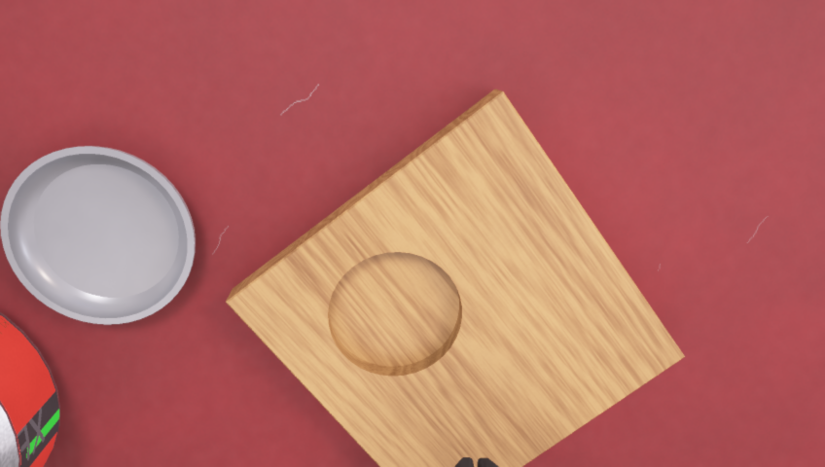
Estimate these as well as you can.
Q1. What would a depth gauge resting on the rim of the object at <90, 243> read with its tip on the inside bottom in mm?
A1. 6

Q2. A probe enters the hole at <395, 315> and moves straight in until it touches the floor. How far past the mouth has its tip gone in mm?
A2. 7

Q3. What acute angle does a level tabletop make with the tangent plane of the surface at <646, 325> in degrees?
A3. 0

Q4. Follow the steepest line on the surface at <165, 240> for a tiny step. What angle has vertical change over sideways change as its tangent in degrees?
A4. 0

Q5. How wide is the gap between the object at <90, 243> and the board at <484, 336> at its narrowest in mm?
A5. 14

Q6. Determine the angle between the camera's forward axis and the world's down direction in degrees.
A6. 17

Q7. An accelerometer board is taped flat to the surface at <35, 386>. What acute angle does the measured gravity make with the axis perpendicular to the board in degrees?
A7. 90

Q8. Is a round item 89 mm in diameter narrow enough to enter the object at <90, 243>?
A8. No.

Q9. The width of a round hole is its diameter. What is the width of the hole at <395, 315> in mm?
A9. 43

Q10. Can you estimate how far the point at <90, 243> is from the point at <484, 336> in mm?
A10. 128

